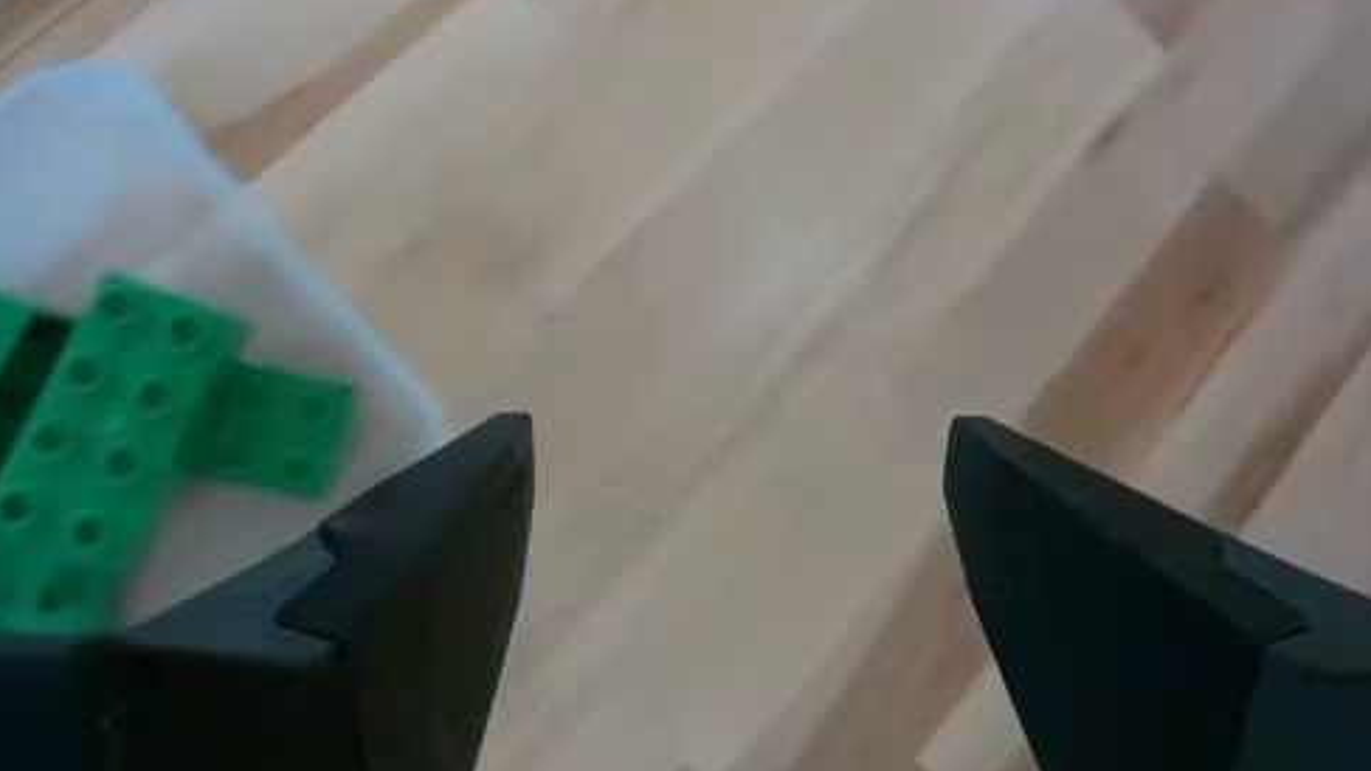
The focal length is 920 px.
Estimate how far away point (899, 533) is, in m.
0.292
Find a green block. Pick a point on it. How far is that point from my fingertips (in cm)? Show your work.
Where the fingertips would meet: at (758, 463), depth ≈ 11.0 cm
Green block: at (63, 524), depth ≈ 20.7 cm
Ahead = object depth − fingertip depth = 20.7 − 11.0 = 9.7 cm
Right of the fingertips ≈ -15.0 cm
Down from the fingertips ≈ 3.2 cm
Distance = √(ahead² + right² + down²) = √(9.7² + (-15.0)² + 3.2²) = 18.1 cm
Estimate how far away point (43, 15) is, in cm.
25.9
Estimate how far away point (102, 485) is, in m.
0.210
